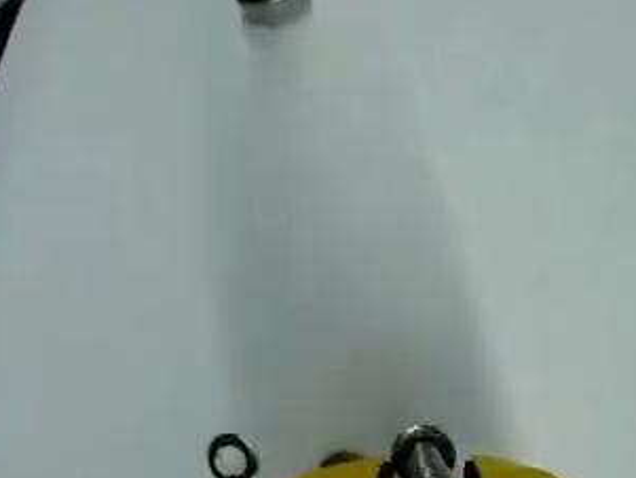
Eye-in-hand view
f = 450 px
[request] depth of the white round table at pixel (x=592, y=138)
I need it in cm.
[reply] 14.6 cm
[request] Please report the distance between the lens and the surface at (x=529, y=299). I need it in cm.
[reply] 13.4 cm
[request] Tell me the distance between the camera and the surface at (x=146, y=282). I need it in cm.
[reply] 16.6 cm
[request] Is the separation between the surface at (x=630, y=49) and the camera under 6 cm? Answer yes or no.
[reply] No
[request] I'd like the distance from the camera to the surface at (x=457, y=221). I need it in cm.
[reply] 14.7 cm
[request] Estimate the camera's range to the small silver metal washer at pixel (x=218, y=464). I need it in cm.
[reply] 13.9 cm
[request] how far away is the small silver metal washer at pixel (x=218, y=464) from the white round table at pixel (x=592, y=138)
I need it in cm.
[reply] 18.3 cm
